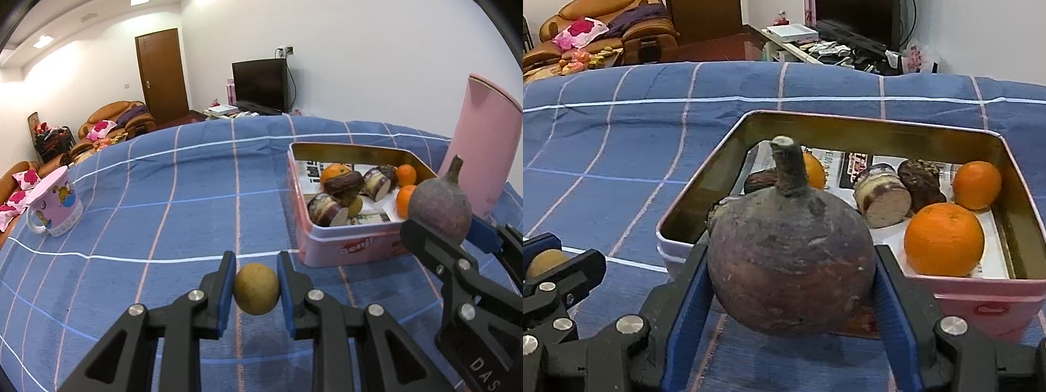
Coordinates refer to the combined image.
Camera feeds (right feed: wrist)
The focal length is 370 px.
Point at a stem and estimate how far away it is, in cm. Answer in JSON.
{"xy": [790, 168], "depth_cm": 9.7}
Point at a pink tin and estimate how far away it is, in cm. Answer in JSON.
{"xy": [995, 301], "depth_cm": 13.6}
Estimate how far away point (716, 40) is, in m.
4.237
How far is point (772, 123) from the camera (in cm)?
29.4
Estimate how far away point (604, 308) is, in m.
0.185
